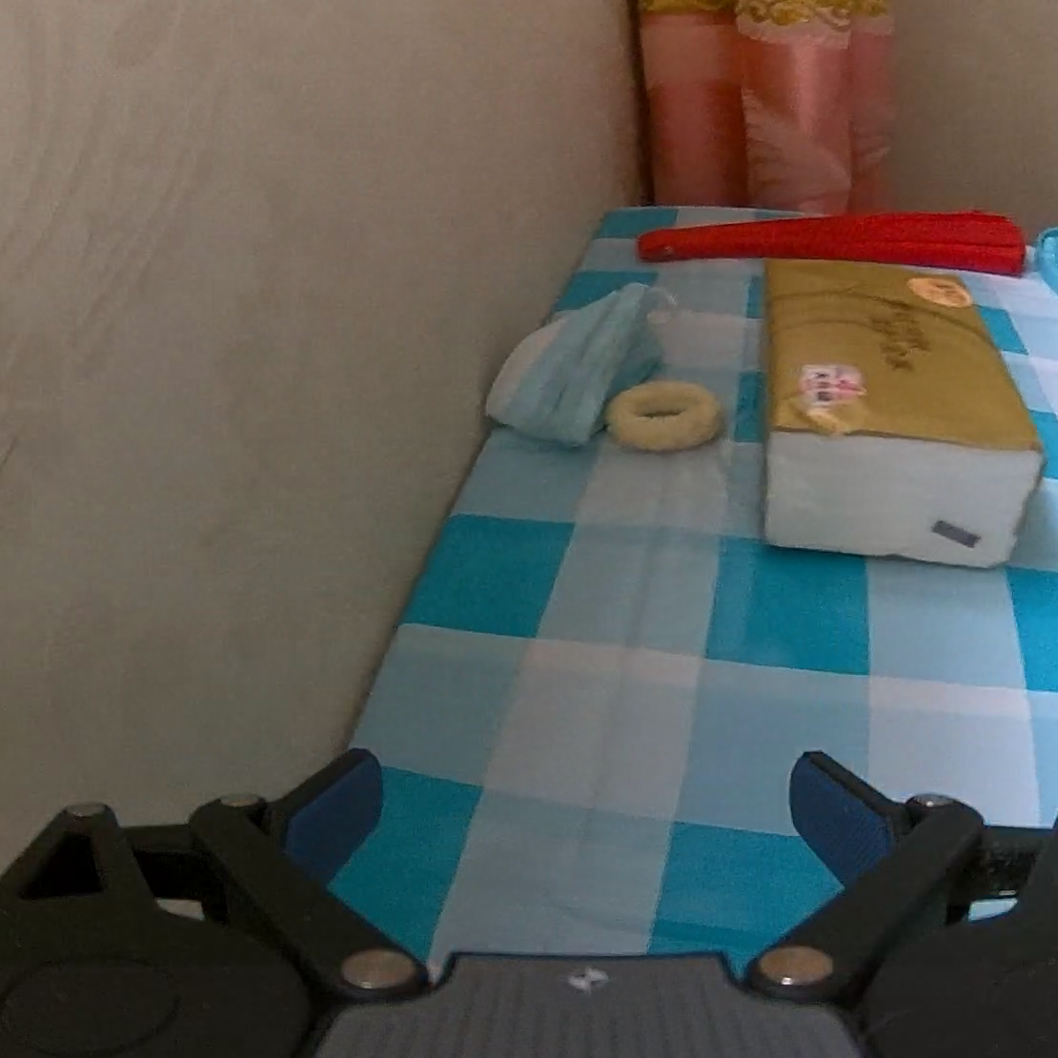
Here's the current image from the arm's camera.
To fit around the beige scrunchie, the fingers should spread 4.9 cm.
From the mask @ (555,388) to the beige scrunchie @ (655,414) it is 4.6 cm.
